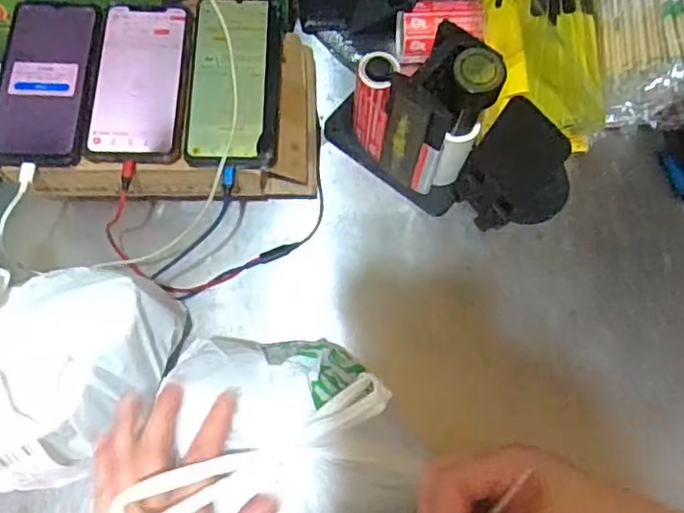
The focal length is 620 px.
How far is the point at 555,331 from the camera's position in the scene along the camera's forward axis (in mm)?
582

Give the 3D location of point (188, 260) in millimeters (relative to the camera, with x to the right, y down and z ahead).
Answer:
(-143, 4, 583)

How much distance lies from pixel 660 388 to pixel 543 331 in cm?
12.0

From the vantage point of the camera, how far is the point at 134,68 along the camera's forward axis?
0.54m

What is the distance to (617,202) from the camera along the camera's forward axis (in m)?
0.64

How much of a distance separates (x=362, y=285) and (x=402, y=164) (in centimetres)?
12.0

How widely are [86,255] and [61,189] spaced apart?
90mm

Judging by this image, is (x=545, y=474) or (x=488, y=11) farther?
(x=488, y=11)

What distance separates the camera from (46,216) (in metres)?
0.60

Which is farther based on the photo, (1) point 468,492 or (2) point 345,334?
(2) point 345,334

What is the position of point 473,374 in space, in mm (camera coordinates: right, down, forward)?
(119, 107, 566)

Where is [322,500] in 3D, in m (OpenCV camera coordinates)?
(-0.013, 0.161, 0.411)

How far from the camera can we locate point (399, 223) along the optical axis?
0.62 meters

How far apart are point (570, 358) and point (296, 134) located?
325 millimetres

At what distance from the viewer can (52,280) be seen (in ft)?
1.52

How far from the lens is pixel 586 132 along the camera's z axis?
618 mm

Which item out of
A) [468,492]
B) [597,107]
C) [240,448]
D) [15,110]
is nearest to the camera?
[468,492]

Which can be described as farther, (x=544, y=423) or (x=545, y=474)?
(x=544, y=423)

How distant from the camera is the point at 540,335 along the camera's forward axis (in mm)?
580

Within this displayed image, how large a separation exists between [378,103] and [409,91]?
0.06m

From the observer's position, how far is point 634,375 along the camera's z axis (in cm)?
58.2

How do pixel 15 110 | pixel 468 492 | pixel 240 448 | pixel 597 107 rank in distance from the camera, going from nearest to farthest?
pixel 468 492, pixel 240 448, pixel 15 110, pixel 597 107

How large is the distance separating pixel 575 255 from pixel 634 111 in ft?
0.53
